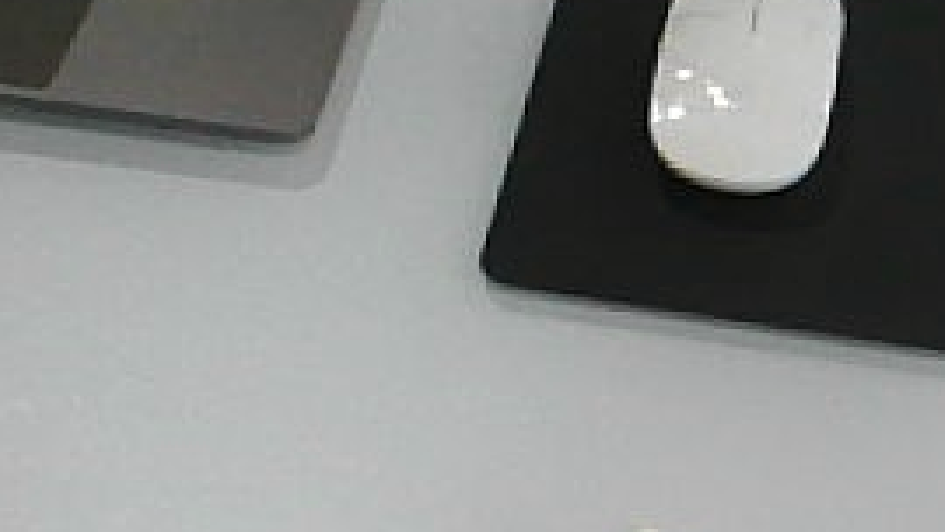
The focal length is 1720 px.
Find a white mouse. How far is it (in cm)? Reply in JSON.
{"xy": [754, 40], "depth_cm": 56.5}
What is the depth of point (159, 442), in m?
0.477
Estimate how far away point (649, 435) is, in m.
0.489
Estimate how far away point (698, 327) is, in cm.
51.6
